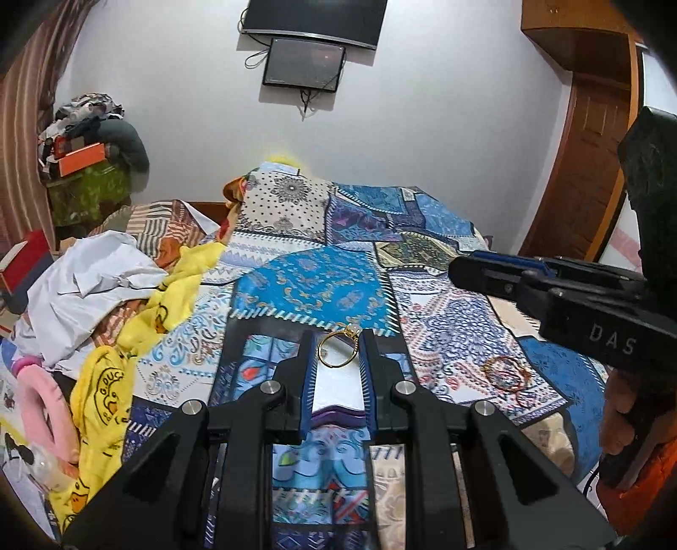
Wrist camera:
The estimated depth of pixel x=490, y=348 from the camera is 0.276 m.
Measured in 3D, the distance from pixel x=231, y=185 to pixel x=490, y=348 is 0.765 m.
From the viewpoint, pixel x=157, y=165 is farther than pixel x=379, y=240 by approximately 0.624 m.
